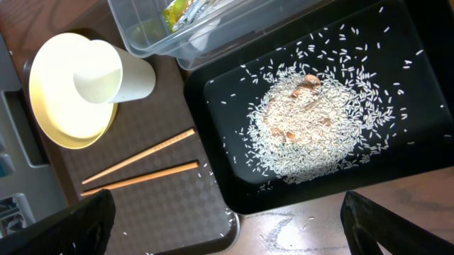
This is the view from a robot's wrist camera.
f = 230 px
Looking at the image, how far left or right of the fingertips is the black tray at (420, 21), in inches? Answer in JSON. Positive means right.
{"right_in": 7.8}
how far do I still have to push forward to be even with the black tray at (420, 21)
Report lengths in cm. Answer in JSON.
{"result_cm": 18.6}
